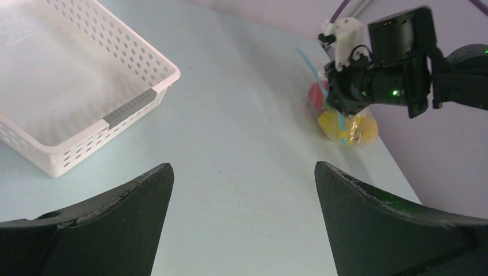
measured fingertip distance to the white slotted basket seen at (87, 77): 35.4 cm.
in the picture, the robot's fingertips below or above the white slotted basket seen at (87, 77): Below.
